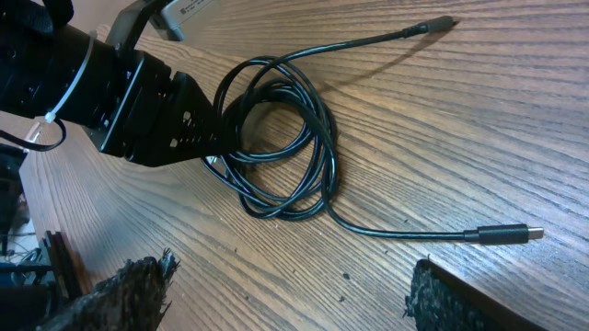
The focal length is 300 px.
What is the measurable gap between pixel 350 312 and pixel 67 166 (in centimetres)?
61.3

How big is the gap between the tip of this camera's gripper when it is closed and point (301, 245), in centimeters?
14.4

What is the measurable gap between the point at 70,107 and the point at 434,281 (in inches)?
8.13

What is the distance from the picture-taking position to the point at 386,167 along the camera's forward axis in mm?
215

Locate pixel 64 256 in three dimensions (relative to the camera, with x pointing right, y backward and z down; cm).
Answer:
(-34.3, -44.7, 14.1)

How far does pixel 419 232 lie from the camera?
18.7 centimetres

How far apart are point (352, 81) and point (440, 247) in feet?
0.483

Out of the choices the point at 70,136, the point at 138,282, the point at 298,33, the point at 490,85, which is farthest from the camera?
the point at 70,136

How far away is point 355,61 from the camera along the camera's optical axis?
26.0 centimetres

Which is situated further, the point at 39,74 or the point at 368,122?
the point at 368,122

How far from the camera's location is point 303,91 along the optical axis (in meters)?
0.259

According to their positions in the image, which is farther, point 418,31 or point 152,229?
point 152,229

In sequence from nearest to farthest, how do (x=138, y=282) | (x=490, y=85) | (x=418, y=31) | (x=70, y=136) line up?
(x=138, y=282) < (x=490, y=85) < (x=418, y=31) < (x=70, y=136)

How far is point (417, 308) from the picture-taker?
91mm

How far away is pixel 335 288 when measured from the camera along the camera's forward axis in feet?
0.687

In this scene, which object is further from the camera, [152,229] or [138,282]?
[152,229]

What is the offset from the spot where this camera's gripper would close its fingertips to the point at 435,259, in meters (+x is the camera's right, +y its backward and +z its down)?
(0.087, -0.085, 0.023)

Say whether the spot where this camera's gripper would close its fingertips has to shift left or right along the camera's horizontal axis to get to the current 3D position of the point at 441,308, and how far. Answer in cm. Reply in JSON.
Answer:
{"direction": "right", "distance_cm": 3.9}

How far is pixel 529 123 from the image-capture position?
174 mm

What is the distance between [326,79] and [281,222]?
0.441 ft

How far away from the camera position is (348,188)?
0.227 meters

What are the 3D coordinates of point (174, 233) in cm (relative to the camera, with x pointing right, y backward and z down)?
(-12.9, -32.8, 7.7)

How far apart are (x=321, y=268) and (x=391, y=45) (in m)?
0.186

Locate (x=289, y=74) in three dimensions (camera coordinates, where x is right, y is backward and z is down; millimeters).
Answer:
(-2, -268, -80)

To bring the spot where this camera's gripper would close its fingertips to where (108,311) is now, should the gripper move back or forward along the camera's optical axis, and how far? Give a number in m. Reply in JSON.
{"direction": "back", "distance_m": 0.031}

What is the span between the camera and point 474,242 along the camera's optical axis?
0.171 meters

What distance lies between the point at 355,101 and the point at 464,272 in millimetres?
145
